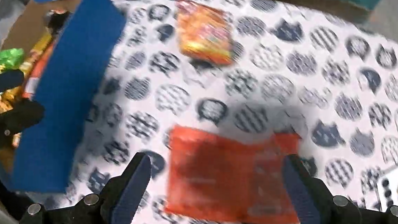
Question: Give me the width of the yellow-and-orange snack bag at 205,35, please.
Answer: About 6.8cm.

Question: Find the depth of the worktop at 347,86.
Answer: 25.0cm or so.

Question: What is the distance between the camera and the red snack packet at 230,180?
Answer: I'd estimate 20.6cm.

